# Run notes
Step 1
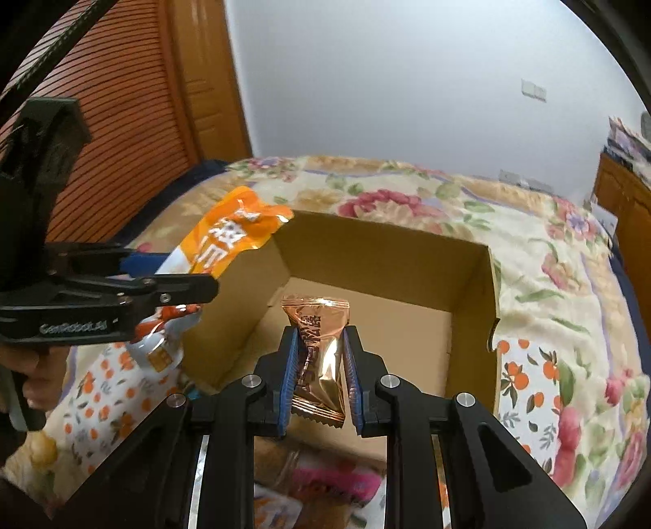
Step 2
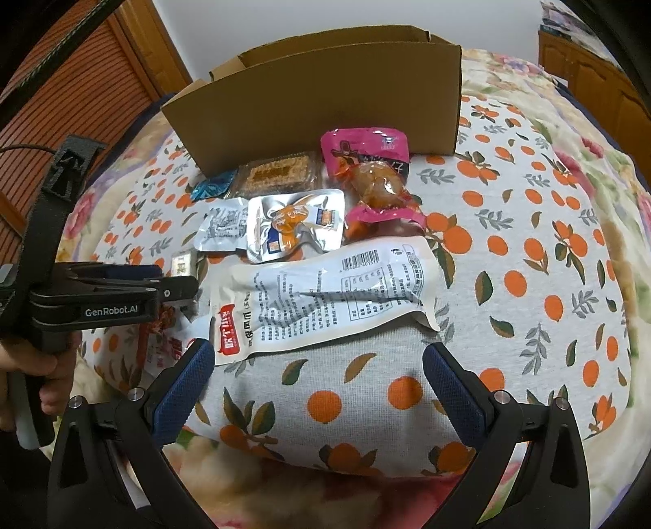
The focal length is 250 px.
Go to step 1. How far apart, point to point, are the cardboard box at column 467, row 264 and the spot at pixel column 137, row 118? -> about 36.6 in
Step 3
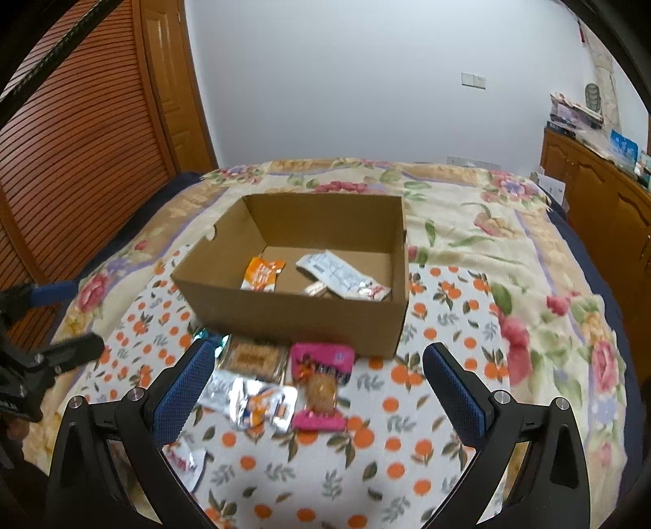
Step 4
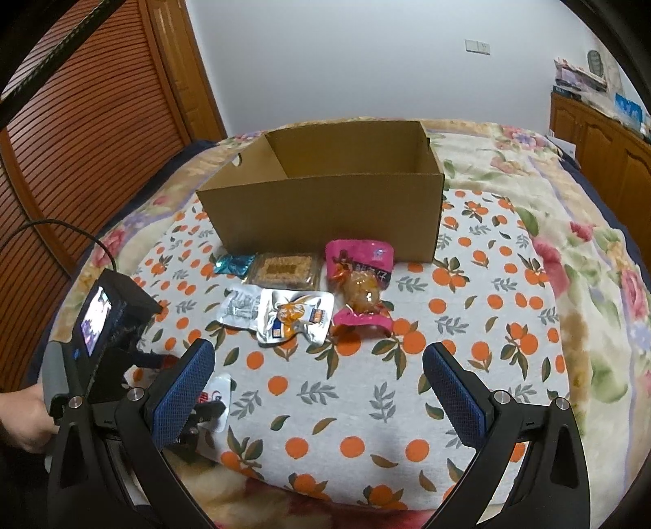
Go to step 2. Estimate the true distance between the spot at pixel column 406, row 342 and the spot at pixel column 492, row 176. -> about 7.6 in
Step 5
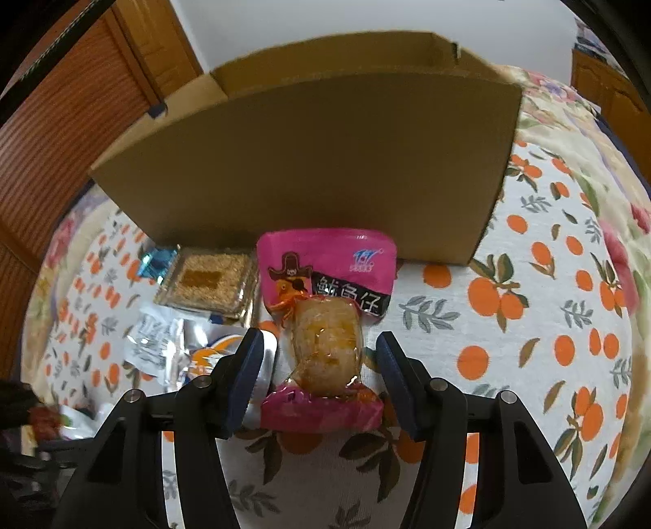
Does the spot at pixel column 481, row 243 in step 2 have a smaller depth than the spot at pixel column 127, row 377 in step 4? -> yes
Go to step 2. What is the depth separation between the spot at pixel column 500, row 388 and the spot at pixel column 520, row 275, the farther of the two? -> about 1.2 in
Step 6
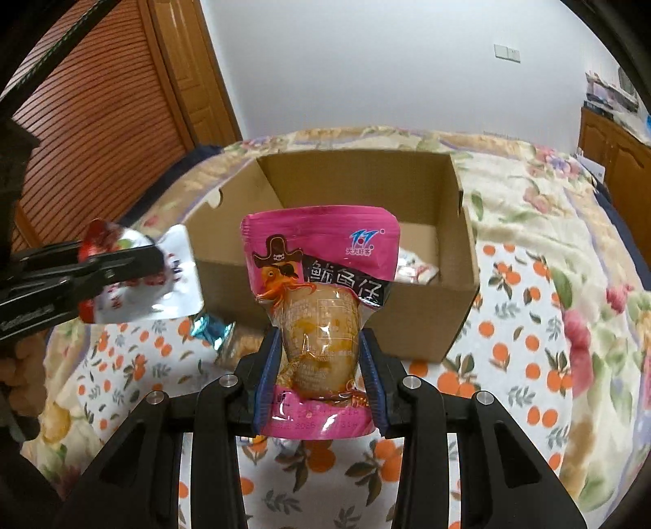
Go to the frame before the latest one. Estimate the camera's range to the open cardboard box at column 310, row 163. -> about 4.3 in
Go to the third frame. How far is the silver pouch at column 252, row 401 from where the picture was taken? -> about 10.8 in
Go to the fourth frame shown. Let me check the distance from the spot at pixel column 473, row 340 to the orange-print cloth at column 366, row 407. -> about 5.1 in
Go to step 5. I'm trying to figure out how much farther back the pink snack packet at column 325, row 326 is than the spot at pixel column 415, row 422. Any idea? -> about 2.2 in
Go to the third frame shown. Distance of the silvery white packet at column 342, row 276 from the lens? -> about 16.4 in
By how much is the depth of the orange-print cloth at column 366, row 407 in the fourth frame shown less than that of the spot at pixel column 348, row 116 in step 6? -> 49.4 in
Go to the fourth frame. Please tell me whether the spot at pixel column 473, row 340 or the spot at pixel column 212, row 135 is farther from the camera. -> the spot at pixel column 212, row 135
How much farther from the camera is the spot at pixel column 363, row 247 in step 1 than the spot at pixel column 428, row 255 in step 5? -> 6.6 in
